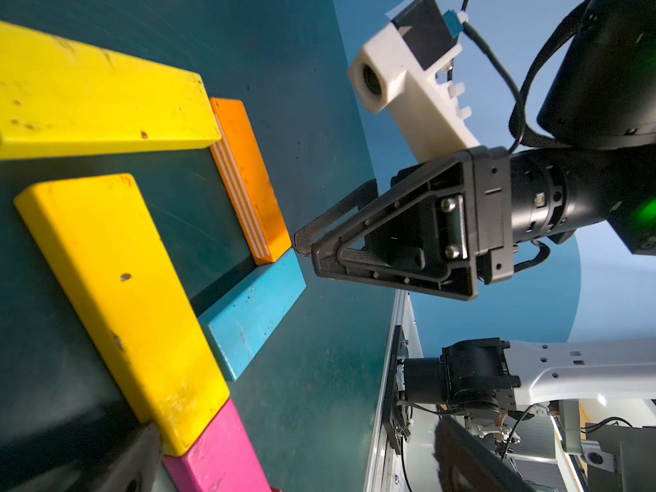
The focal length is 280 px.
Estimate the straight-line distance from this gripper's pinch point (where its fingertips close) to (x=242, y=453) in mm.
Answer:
43

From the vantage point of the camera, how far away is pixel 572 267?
0.582 meters

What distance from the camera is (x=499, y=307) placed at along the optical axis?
2.130 ft

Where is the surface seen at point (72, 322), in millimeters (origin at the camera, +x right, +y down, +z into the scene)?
(-78, 22, 75)

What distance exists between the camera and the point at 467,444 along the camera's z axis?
0.077m

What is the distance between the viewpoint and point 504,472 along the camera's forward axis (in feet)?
0.224

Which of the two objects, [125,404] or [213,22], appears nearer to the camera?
[125,404]

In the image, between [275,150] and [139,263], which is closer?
[139,263]

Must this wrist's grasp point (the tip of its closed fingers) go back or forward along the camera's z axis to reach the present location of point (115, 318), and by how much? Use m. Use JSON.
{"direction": "back", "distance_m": 0.018}

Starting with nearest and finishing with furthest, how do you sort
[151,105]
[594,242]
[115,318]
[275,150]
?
1. [115,318]
2. [151,105]
3. [275,150]
4. [594,242]

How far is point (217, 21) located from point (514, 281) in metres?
0.666

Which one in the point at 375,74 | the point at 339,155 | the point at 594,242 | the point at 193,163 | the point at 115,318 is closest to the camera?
the point at 115,318

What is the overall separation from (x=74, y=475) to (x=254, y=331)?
0.076 metres

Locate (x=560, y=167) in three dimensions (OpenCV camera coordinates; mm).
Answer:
(131, -42, 176)

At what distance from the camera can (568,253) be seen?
22.51 inches

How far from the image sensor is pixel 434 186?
0.146 metres

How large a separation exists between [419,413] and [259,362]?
0.442 m

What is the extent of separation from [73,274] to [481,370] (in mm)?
427

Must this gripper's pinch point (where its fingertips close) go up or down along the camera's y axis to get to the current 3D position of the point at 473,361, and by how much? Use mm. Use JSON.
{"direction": "down", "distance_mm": 88}

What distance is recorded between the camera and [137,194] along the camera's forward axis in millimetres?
88

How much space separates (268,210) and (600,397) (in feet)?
1.381

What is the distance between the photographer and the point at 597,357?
0.340 meters

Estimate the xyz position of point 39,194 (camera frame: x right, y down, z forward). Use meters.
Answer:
(-0.075, -0.013, 0.064)

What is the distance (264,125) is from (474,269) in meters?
0.159

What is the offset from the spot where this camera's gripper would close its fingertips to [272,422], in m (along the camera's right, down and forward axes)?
(-0.022, 0.040, 0.060)

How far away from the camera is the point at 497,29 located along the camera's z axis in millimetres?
470

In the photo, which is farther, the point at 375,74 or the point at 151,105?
the point at 375,74
